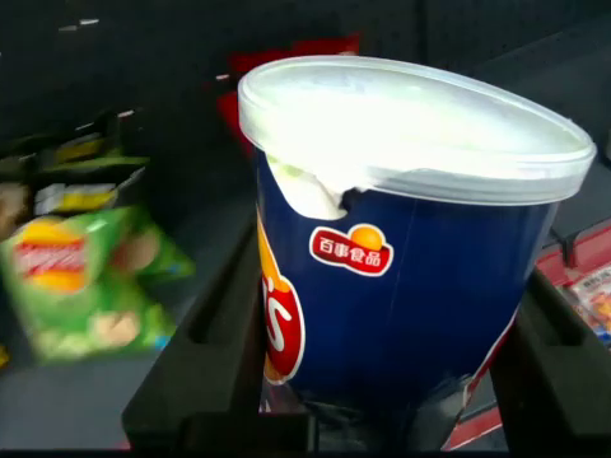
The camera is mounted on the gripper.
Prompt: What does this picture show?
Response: A robot gripper holds a dark blue container with a translucent lid above a dark surface, with a green snack bag and other packages in the blurry background.

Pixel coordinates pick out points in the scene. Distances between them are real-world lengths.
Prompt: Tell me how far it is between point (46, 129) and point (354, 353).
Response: 53.8 cm

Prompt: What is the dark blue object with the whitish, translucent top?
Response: A snack container with a plastic lid

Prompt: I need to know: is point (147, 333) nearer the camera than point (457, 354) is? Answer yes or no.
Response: No

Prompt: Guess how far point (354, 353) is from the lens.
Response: 8.7 cm

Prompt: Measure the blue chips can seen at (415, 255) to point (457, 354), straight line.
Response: 2.8 cm

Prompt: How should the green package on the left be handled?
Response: Grip it gently so that the bag doesn't burst and its contents aren't crushed.

